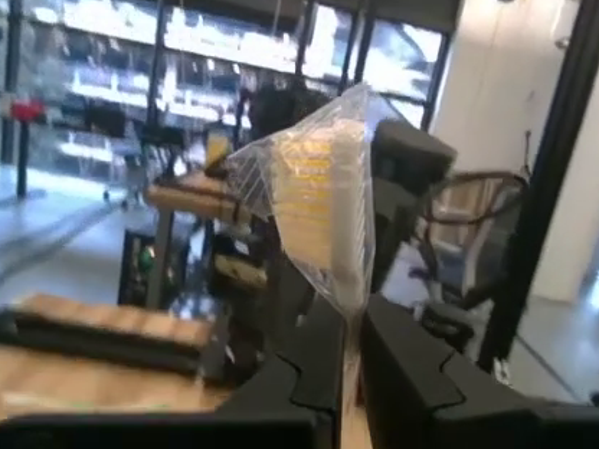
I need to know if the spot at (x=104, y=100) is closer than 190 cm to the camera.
nope
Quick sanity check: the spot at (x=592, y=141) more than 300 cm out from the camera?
yep
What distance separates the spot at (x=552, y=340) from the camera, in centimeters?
334.7 cm from the camera.
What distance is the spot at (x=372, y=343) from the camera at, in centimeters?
Its depth is about 8.4 cm.
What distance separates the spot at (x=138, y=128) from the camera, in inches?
The camera is 165.3 in from the spot at (x=138, y=128).
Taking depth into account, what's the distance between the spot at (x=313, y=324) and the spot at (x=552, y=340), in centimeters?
Roughly 384.2 cm.
